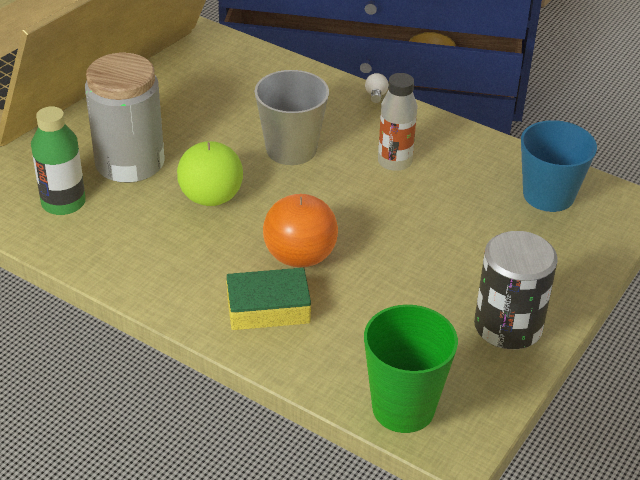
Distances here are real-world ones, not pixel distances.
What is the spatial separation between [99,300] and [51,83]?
31.9cm

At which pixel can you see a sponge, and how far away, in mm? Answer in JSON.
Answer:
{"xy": [268, 298], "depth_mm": 1296}

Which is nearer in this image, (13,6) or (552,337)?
(552,337)

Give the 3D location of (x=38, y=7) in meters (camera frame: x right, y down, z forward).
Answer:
(-0.404, -0.334, 1.754)

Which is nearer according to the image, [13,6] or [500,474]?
[500,474]

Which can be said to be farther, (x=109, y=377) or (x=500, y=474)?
(x=109, y=377)

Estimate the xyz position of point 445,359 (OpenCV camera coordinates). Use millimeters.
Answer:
(122, 116, 1190)

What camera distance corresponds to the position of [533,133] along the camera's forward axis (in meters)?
1.46

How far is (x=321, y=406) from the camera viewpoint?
1.23m

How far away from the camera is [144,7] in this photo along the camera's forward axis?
154.0cm

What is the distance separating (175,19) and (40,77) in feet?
0.84

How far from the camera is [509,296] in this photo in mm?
1239

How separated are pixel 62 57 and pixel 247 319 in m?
0.42

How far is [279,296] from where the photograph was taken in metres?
1.30

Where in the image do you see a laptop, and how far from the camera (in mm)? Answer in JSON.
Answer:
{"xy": [74, 48], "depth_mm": 1473}

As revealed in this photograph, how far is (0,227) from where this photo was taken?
4.659 feet

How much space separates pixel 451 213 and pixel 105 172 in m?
0.42

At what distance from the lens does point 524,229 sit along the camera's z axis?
56.61 inches

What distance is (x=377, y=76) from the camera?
5.286 feet
